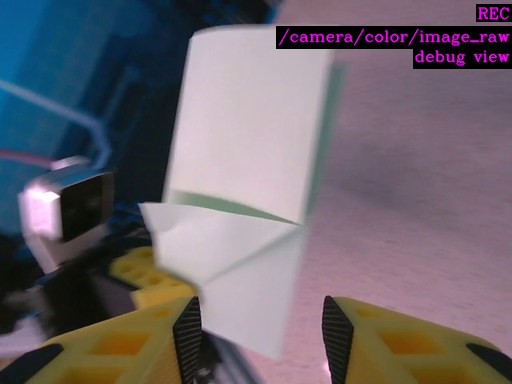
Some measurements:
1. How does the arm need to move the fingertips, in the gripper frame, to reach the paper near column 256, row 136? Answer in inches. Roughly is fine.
Shift 0 inches to the left, 1 inch up and 4 inches forward.
